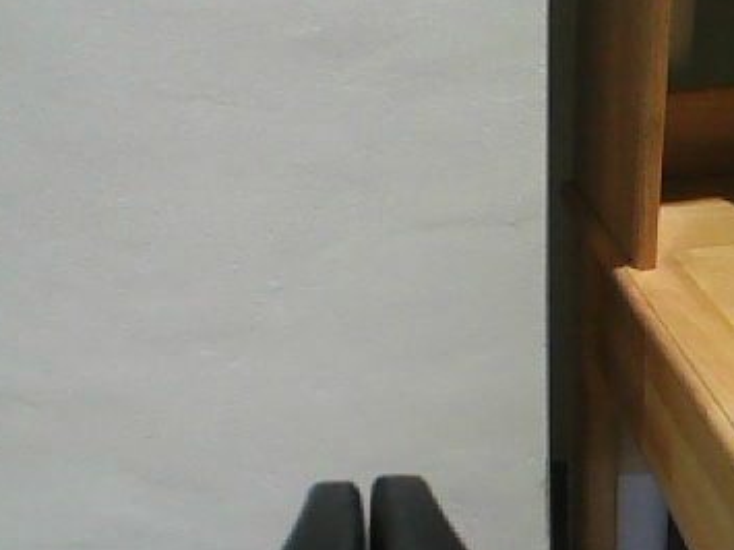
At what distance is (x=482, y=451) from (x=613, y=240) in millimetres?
198

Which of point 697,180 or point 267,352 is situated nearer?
point 267,352

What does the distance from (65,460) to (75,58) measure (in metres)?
0.320

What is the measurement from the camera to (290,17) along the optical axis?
70.1 cm

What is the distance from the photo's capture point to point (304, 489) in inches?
32.85

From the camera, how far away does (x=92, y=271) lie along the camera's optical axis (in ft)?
2.509

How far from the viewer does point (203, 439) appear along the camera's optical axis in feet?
2.681

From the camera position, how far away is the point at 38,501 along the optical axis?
2.736 ft

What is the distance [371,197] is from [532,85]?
13.8 cm

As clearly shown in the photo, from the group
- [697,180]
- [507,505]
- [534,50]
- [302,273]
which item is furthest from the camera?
[697,180]

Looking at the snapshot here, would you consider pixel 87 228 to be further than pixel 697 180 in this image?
No

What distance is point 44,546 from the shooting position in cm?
84.9

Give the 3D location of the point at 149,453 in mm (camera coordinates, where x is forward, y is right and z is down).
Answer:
(821, -174, 144)

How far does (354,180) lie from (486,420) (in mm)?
223

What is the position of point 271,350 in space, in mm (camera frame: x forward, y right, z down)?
(790, -73, 58)

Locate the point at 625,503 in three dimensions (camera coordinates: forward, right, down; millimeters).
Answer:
(996, 250, 222)

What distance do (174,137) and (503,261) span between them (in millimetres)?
255

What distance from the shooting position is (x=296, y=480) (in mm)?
832

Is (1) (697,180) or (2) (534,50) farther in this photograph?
(1) (697,180)

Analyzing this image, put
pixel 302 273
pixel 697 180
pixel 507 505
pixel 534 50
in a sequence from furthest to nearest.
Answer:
pixel 697 180, pixel 507 505, pixel 302 273, pixel 534 50

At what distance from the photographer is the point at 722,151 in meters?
0.963

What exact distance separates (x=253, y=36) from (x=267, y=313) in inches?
8.11

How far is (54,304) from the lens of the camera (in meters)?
0.774
